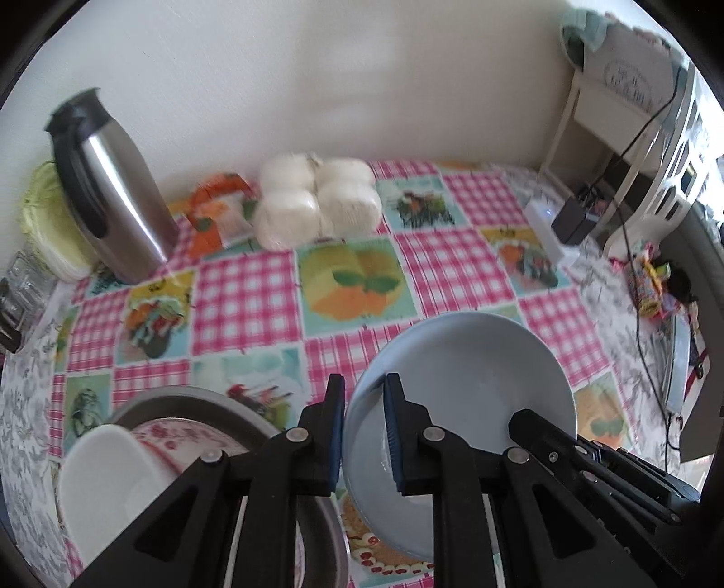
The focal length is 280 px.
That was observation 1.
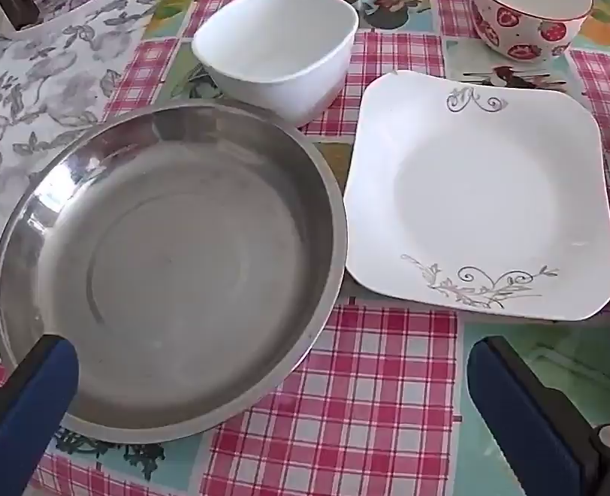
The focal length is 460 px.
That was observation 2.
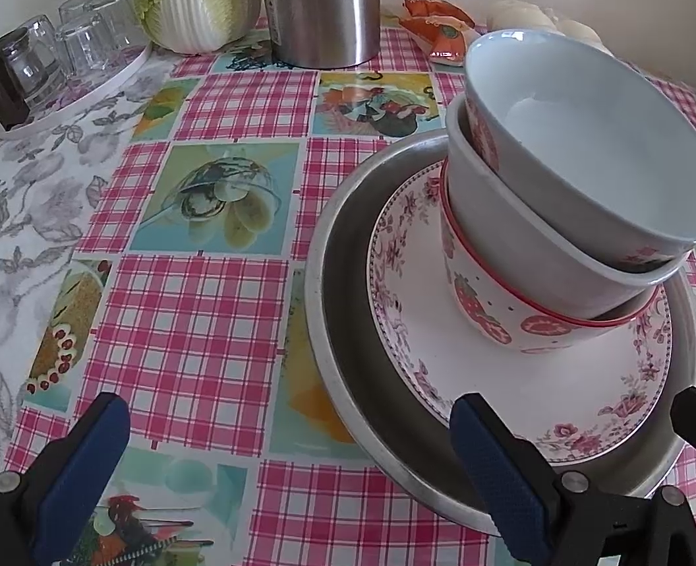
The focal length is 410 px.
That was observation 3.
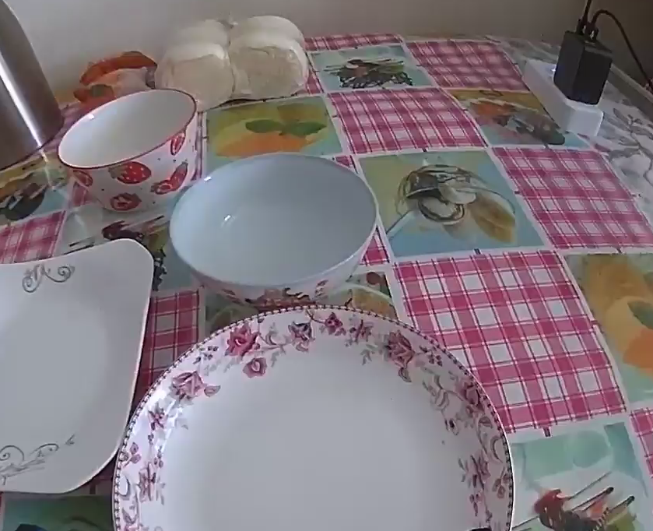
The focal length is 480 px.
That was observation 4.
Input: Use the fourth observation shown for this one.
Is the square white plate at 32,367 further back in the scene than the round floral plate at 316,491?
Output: yes
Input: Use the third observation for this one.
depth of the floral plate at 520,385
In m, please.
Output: Maybe 0.187 m.
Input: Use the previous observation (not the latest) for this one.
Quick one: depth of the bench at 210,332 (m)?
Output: It's 0.233 m away.
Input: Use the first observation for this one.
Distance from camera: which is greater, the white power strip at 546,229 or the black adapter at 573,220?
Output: That's the white power strip.
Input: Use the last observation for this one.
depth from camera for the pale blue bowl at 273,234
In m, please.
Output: The pale blue bowl at 273,234 sits about 0.291 m away.
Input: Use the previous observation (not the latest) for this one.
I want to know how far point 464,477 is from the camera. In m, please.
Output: Around 0.141 m.
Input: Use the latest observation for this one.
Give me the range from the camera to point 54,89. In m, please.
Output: I'd estimate 0.591 m.
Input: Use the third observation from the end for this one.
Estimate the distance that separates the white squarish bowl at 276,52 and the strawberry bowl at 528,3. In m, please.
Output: I get 0.243 m.
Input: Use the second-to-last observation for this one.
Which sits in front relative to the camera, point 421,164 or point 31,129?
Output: The closer one is point 421,164.
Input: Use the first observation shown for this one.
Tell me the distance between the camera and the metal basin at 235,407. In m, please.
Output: I'd estimate 0.169 m.
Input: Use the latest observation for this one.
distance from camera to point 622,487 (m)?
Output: 0.204 m, roughly.
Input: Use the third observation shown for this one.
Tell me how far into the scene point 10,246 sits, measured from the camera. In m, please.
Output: Estimated at 0.264 m.
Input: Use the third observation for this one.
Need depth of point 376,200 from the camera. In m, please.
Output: The camera is 0.211 m from point 376,200.
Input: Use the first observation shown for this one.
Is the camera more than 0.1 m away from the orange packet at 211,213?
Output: yes
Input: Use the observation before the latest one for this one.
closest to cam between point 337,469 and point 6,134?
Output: Point 337,469 is the nearer one.
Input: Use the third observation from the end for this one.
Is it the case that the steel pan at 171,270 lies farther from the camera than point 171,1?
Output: no
